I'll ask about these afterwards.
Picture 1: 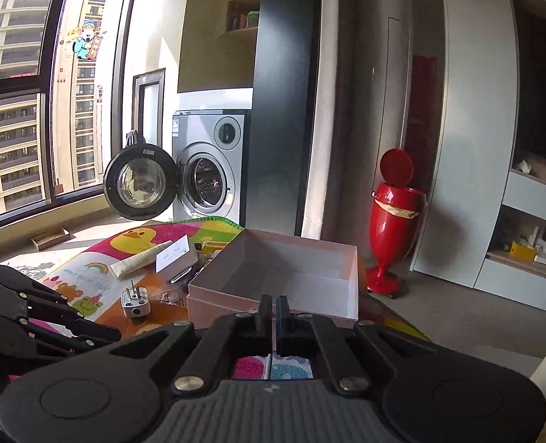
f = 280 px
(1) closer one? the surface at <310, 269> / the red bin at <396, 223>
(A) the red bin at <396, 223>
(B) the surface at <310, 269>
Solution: B
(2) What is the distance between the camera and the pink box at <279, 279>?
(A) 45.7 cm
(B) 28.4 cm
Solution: A
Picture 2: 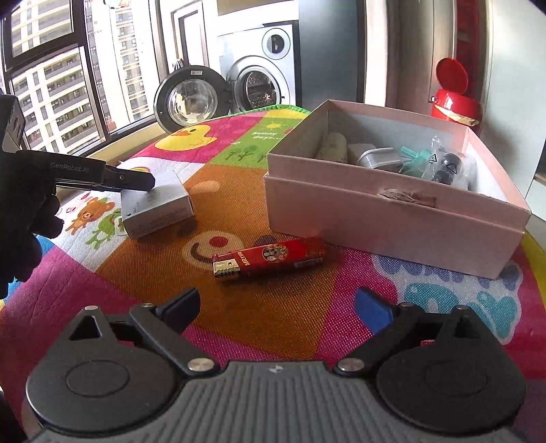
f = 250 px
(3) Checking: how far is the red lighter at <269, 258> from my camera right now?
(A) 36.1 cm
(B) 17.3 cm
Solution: B
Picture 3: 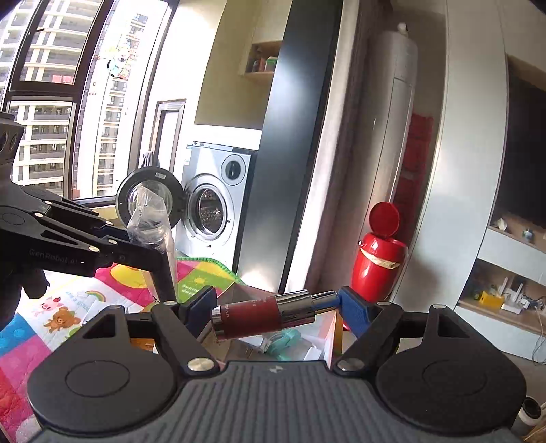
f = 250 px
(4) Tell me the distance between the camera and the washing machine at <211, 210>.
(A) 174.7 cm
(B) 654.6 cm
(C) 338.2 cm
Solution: A
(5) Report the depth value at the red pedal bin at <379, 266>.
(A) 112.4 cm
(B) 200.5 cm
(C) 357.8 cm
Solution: A
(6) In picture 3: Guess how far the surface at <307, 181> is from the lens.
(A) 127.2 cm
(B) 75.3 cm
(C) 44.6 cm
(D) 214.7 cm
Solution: A
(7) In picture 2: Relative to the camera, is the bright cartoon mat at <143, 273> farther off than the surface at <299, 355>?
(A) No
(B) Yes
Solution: B
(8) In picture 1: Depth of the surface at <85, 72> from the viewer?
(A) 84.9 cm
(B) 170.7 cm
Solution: B
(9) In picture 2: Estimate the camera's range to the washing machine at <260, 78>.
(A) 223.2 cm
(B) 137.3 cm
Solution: B
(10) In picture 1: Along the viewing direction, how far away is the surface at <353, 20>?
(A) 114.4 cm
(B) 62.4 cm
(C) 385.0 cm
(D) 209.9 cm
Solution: A
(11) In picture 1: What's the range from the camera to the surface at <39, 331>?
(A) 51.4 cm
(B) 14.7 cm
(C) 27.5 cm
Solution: B
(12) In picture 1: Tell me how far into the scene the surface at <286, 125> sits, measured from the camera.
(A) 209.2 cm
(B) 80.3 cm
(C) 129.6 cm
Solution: C
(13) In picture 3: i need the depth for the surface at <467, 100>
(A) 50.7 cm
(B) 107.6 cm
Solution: B
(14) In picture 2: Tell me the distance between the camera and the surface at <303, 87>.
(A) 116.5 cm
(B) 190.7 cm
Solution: A
